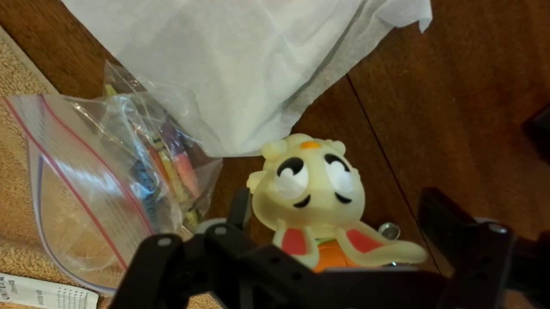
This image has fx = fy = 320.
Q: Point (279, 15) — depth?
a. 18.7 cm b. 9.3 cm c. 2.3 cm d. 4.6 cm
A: a
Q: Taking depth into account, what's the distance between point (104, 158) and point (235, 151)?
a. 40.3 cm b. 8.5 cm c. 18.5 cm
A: b
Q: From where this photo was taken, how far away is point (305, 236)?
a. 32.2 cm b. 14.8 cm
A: b
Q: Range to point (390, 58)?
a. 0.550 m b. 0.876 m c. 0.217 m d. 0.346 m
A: c
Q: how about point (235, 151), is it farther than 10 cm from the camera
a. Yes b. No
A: a
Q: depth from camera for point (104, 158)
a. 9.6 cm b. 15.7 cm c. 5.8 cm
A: b
